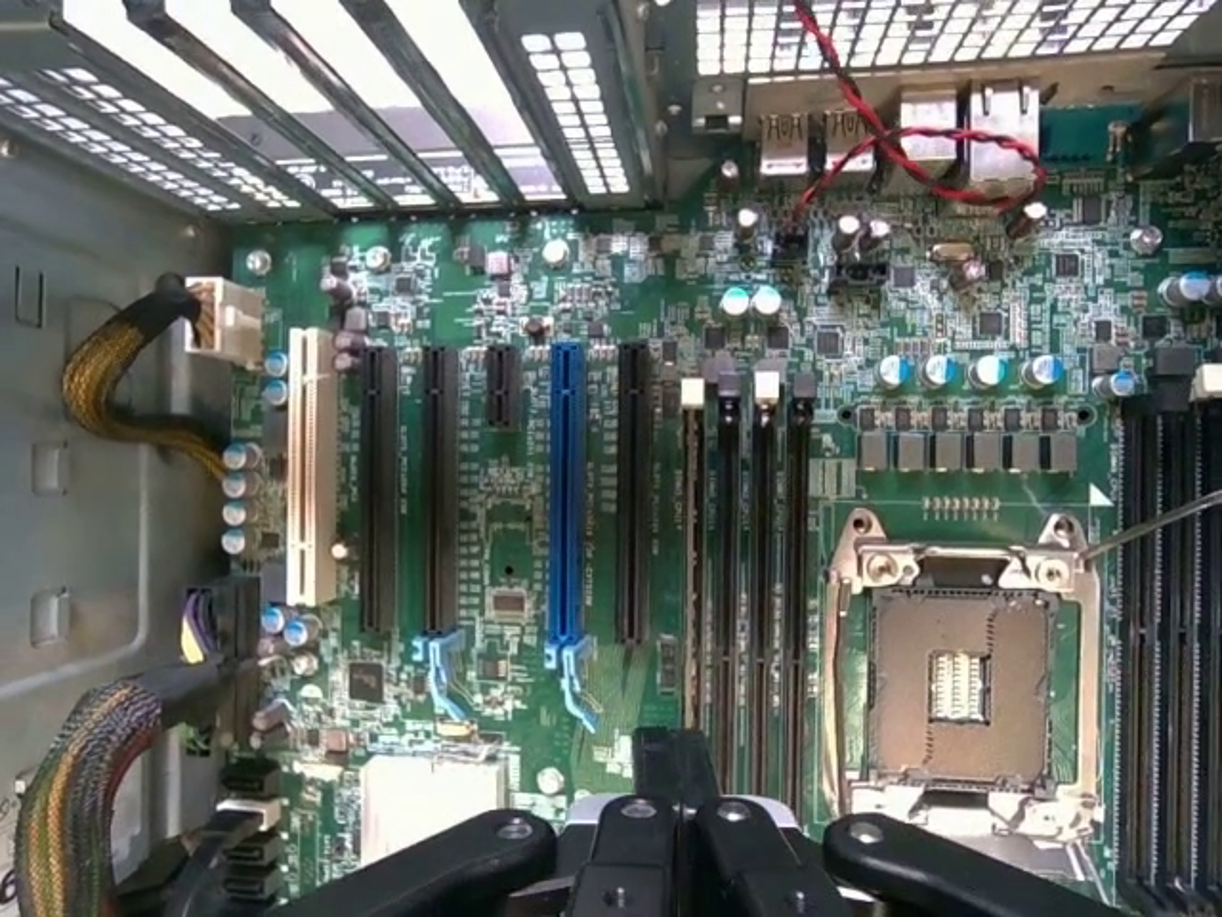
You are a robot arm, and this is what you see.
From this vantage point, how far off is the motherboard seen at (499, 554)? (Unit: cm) 23.8
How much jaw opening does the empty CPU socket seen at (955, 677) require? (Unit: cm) 4.9
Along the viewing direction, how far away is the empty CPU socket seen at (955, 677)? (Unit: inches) 8.6
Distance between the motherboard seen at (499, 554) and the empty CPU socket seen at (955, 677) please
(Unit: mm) 142
